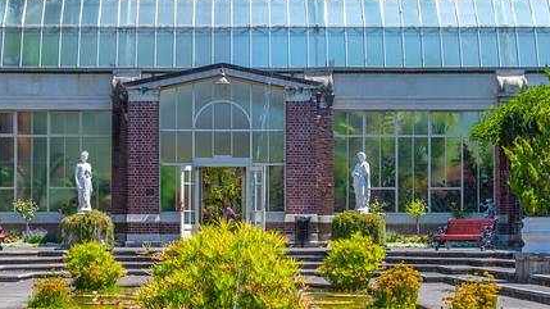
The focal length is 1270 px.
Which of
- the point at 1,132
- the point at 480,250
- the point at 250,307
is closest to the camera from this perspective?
the point at 250,307

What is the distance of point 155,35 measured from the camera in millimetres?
39495

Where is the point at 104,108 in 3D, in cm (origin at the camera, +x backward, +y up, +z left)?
(-3839, 140, 517)

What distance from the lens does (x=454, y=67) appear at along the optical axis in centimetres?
3920

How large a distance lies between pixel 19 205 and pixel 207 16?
27.6 ft

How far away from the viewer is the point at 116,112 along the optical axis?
38.1 metres

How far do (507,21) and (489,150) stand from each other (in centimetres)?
443

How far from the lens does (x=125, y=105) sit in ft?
124

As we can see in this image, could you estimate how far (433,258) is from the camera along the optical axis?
29.5 meters

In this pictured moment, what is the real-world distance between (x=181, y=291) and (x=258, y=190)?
83.4 feet

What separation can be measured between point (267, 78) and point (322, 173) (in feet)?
11.6

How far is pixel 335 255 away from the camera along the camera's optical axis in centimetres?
2281

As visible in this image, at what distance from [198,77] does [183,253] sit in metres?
25.0

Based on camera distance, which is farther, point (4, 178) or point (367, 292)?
point (4, 178)

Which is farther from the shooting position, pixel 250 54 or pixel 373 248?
pixel 250 54

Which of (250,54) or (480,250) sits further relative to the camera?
(250,54)

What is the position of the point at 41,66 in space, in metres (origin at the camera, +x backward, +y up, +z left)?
(-38.66, 2.71, 7.15)

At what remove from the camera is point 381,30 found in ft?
131

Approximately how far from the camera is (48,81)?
38.5 meters

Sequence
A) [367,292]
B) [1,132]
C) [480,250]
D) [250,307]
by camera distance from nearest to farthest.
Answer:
[250,307] < [367,292] < [480,250] < [1,132]

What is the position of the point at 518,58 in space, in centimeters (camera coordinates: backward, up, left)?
(-3957, 297, -751)

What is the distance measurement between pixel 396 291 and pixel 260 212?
18609 mm

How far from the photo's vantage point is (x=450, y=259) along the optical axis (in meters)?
29.0
